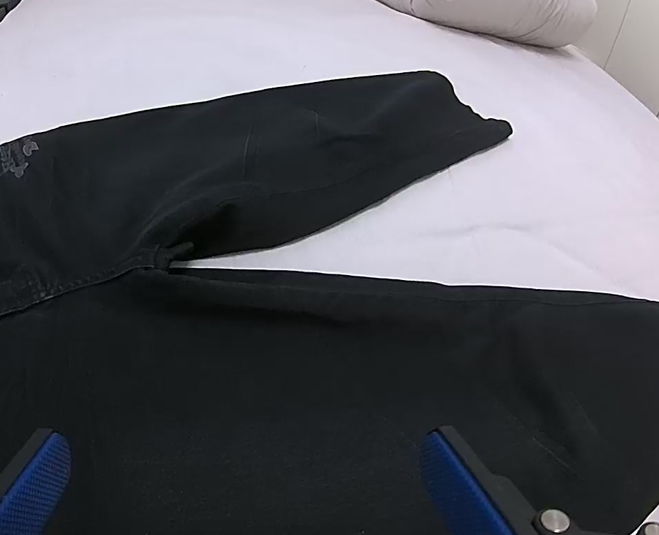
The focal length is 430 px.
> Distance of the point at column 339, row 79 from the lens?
514mm.
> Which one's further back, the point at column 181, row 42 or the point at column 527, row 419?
That would be the point at column 181, row 42.
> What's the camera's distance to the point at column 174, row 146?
Estimated at 364mm.
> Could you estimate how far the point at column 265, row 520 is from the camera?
Roughly 182mm.
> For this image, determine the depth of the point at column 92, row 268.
Around 256mm.
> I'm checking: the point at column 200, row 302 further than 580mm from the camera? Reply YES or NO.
NO.
